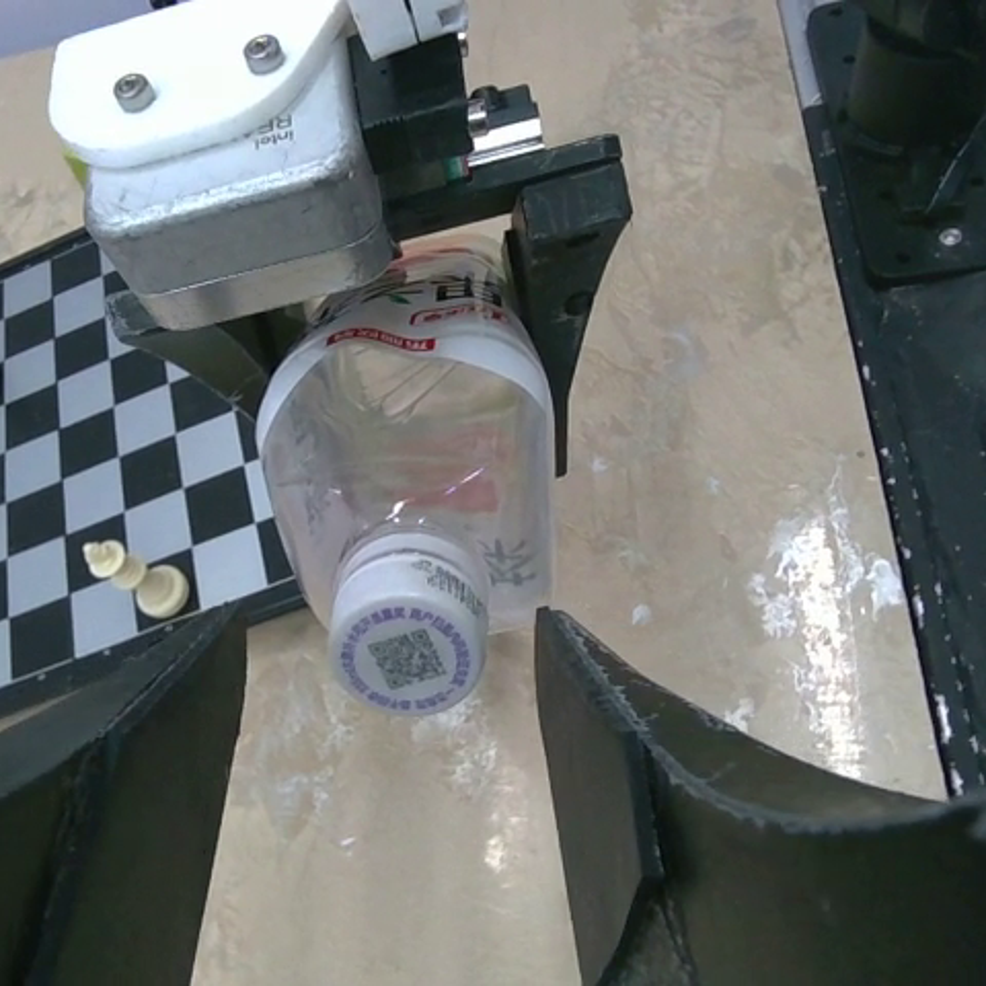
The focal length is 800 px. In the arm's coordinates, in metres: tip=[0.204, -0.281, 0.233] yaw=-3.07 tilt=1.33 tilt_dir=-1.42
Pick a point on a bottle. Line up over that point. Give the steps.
Bottle: pixel (403, 430)
Going straight down, the gripper lands at: (387, 631)
Gap right in the picture ≈ -0.001 m
Gap up in the picture ≈ 0.050 m
Picture right, in the arm's axes = (cos(yaw), sin(yaw)) = (cos(-3.07), sin(-3.07)) = (-0.997, -0.072)
Picture up, in the arm's axes = (-sin(yaw), cos(yaw)) = (0.072, -0.997)
Move = gap right × picture right + gap up × picture up = -0.001 × (-0.997, -0.072) + 0.050 × (0.072, -0.997) = (0.005, -0.050) m
Goal = tip + move = (0.204, -0.281) + (0.005, -0.050) = (0.209, -0.331) m
Distance to move = √(0.005² + (-0.050)²) = 0.050 m
Lined up before the move (within 0.02 m)? 0.050 ≥ 0.02, so no
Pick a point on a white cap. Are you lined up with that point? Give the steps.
White cap: pixel (407, 627)
Going straight down, the gripper lands at: (387, 631)
Gap right in the picture ≈ 0.006 m
Gap up in the picture ≈ 0.000 m
Picture right, in the arm's axes = (cos(yaw), sin(yaw)) = (cos(-3.07), sin(-3.07)) = (-0.997, -0.072)
Picture up, in the arm's axes = (-sin(yaw), cos(yaw)) = (0.072, -0.997)
Move = gap right × picture right + gap up × picture up = 0.006 × (-0.997, -0.072) + 0.000 × (0.072, -0.997) = (-0.006, 0.000) m
Goal = tip + move = (0.204, -0.281) + (-0.006, 0.000) = (0.198, -0.281) m
Distance to move = √((-0.006)² + 0.000²) = 0.006 m
Lined up (within 0.02 m)? 0.006 < 0.02, so yes
